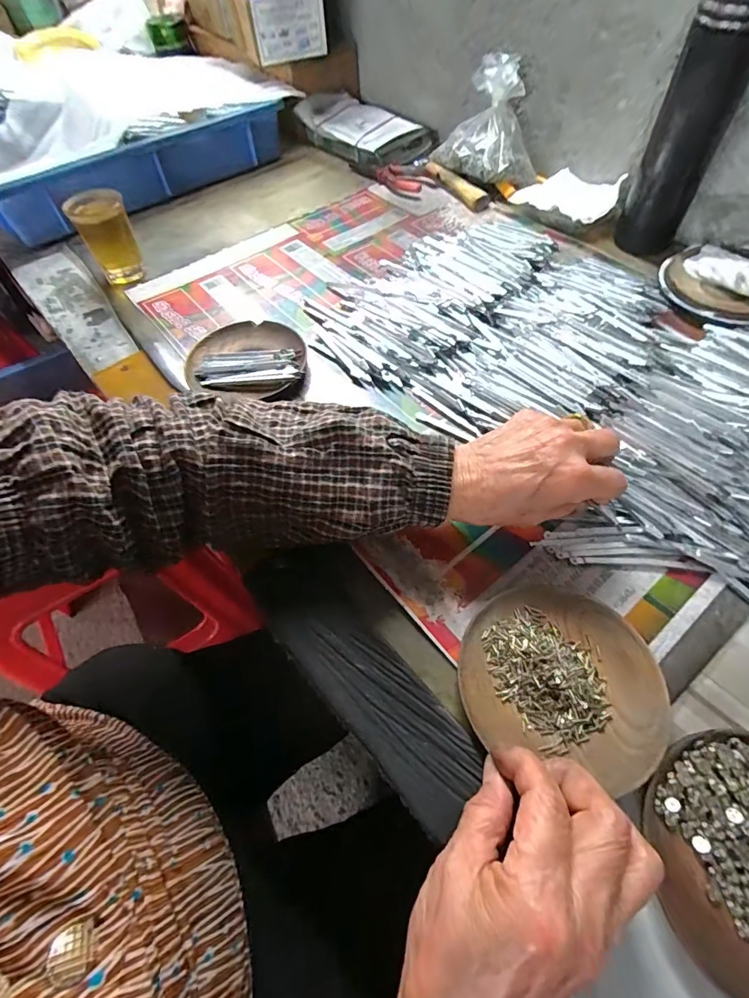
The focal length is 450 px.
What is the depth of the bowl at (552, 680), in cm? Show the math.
Edge pixels: (460, 646), (671, 727)
True size ≈ 13.7 cm
Size in pixels = √((671 − 460)² + (727 − 646)²) = 226 px
Distance = focal length × true size / size in pixels = 450 × 13.7 / 226 = 27.3 cm
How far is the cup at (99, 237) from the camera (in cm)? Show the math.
Edge pixels: (89, 190), (122, 287)
True size ≈ 12.2 cm
Size in pixels = √((122 − 89)² + (287 − 190)²) = 102 px
Distance = focal length × true size / size in pixels = 450 × 12.2 / 102 = 53.8 cm
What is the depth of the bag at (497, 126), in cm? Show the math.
Edge pixels: (489, 53), (489, 186)
True size ≈ 17.2 cm
Size in pixels = 186 − 53 = 133 px
Distance = focal length × true size / size in pixels = 450 × 17.2 / 133 = 58.2 cm
